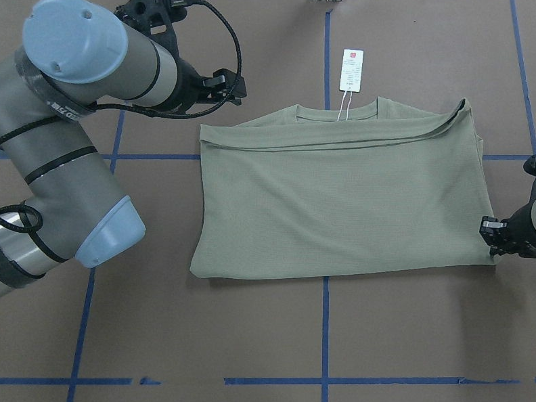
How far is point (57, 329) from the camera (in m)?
0.784
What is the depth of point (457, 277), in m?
0.821
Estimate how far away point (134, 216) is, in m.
0.510
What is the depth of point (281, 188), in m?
0.862
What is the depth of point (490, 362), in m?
0.769
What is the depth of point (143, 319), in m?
0.789
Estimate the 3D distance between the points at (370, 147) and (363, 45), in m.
0.243
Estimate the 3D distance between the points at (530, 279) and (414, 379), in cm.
26.6
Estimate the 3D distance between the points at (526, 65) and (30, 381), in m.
1.073
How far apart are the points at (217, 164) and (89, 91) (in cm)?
41.5
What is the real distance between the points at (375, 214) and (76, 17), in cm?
56.1
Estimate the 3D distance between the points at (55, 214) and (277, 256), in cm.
39.7
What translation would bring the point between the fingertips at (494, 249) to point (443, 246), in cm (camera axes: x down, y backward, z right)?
-0.5, -1.3, -8.4
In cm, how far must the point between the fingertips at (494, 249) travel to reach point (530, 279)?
8.5
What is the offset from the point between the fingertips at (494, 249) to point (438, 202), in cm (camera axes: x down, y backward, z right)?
-8.2, -4.6, -8.5
